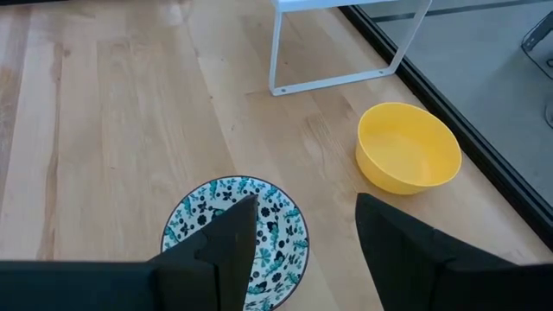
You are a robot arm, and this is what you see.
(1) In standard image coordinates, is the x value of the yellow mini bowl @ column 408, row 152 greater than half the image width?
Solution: Yes.
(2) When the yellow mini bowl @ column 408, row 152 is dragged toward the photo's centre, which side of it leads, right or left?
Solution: Left.
